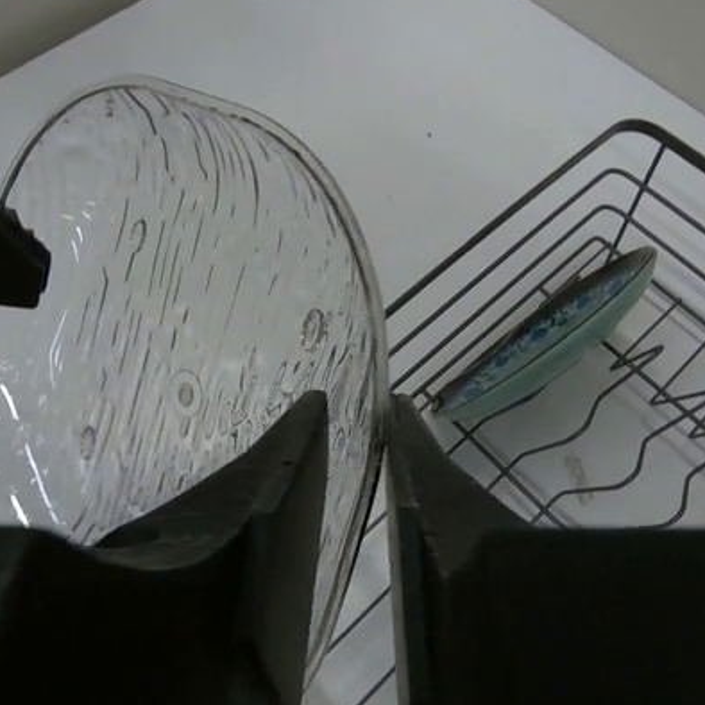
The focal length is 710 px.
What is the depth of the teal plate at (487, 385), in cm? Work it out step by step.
Real span ≈ 13.1 cm
Edge pixels: (456, 419), (655, 253)
Span in the image = √((655 − 456)² + (419 − 253)²) = 259 px
Distance from the camera = focal length × real span / span in the image = 710 × 13.1 / 259 = 35.9 cm
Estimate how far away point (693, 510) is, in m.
0.421
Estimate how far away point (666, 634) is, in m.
0.030
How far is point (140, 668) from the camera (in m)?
0.050
